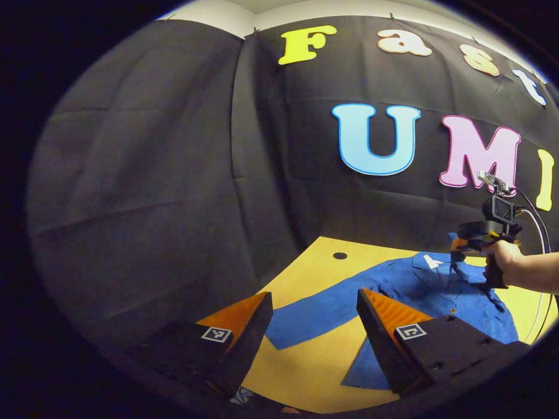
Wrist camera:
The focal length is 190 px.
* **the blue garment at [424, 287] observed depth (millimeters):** 382
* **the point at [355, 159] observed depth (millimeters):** 626
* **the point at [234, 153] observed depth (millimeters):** 771
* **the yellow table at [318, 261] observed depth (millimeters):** 595
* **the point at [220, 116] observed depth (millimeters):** 695
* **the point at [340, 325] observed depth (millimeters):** 324
